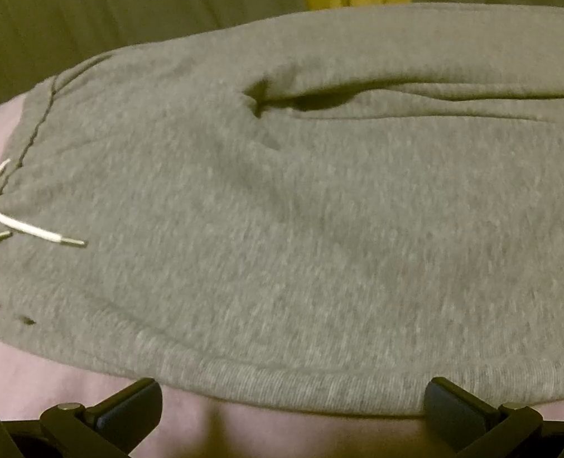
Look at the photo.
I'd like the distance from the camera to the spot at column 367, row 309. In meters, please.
About 0.208 m
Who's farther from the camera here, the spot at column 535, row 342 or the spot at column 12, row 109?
The spot at column 12, row 109
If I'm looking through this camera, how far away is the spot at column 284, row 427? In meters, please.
About 0.175 m
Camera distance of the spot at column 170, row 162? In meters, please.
About 0.294 m
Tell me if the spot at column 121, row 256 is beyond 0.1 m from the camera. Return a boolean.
True
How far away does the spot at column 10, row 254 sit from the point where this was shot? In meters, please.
About 0.281 m
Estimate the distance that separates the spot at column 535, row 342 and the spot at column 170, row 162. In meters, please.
About 0.261 m
